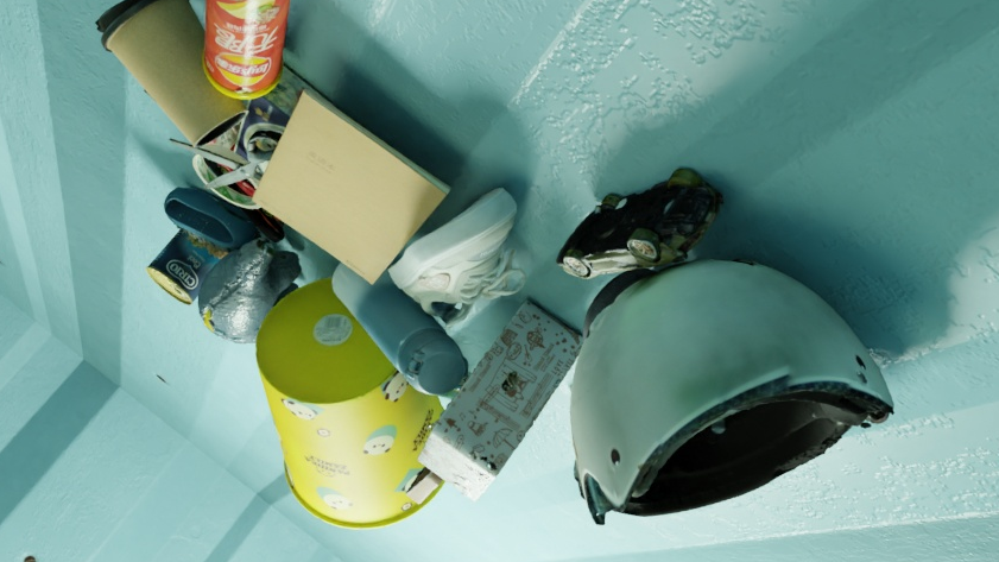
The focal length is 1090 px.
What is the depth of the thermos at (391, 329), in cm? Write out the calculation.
Opposite edges: (339, 263), (455, 390)
True span across the line of sight ≈ 17.9 cm
Span in the image = √((455 − 339)² + (390 − 263)²) = 172 px
Depth = focal length × true span / span in the image = 1090 × 17.9 / 172 = 113.4 cm
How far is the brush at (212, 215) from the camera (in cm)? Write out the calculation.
Opposite edges: (168, 194), (259, 237)
True span across the line of sight ≈ 12.6 cm
Span in the image = √((259 − 168)² + (237 − 194)²) = 101 px
Depth = focal length × true span / span in the image = 1090 × 12.6 / 101 = 136.0 cm
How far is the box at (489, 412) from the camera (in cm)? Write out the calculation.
Opposite edges: (557, 318), (443, 480)
True span across the line of sight ≈ 20.9 cm
Span in the image = √((557 − 443)² + (480 − 318)²) = 198 px
Depth = focal length × true span / span in the image = 1090 × 20.9 / 198 = 115.1 cm
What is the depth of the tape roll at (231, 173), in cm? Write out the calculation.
Opposite edges: (193, 147), (259, 207)
True span across the line of sight ≈ 9.3 cm
Span in the image = √((259 − 193)² + (207 − 147)²) = 89 px
Depth = focal length × true span / span in the image = 1090 × 9.3 / 89 = 113.9 cm
